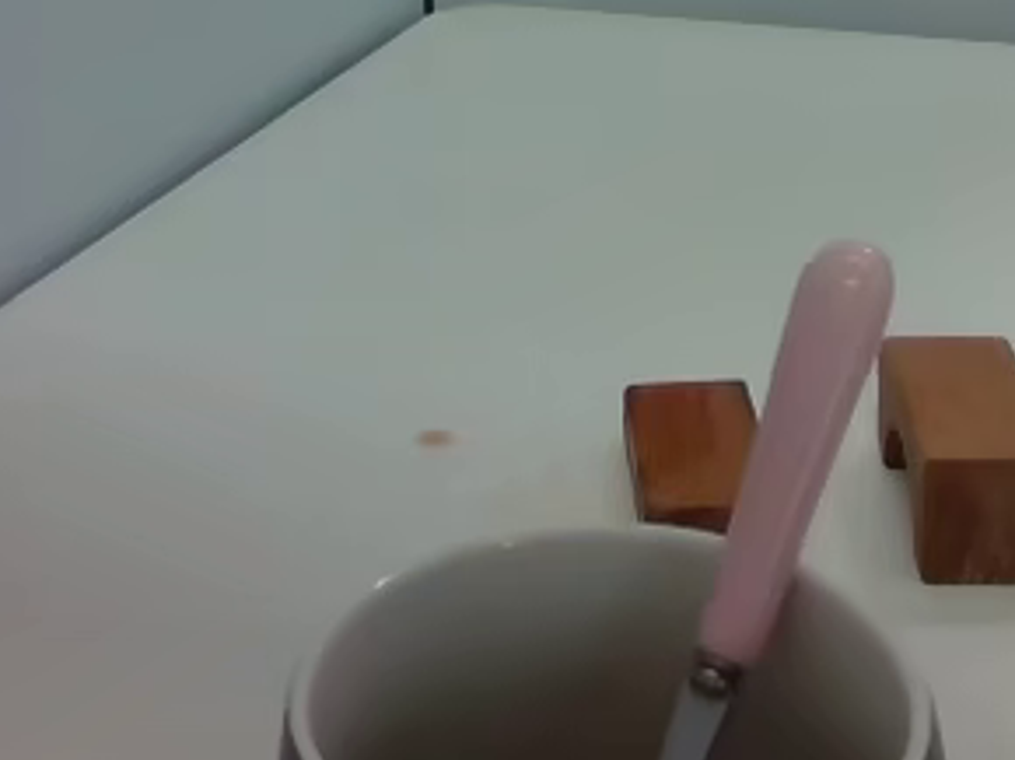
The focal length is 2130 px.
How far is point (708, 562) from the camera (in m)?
0.282
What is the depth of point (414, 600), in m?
0.276
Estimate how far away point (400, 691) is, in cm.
27.3
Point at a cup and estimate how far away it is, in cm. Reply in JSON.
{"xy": [477, 716], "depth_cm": 28.0}
